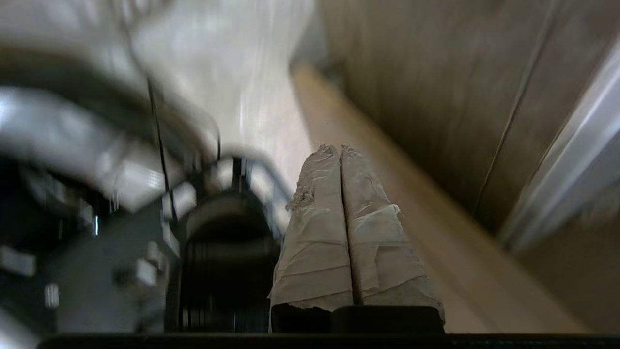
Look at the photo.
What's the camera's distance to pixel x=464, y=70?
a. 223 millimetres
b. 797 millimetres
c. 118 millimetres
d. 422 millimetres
d
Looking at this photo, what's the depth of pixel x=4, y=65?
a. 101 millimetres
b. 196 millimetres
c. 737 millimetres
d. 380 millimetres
d
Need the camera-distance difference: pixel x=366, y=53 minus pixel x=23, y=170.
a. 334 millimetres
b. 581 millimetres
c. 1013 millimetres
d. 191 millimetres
d
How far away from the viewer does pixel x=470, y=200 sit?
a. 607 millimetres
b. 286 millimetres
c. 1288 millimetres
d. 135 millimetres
a
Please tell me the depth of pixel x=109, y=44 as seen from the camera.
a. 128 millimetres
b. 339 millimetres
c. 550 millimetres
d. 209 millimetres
c
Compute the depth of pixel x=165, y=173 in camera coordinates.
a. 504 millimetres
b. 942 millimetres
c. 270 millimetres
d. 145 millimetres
a
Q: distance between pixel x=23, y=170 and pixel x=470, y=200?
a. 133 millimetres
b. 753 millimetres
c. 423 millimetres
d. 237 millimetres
b
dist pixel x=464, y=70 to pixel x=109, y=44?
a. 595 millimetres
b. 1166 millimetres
a
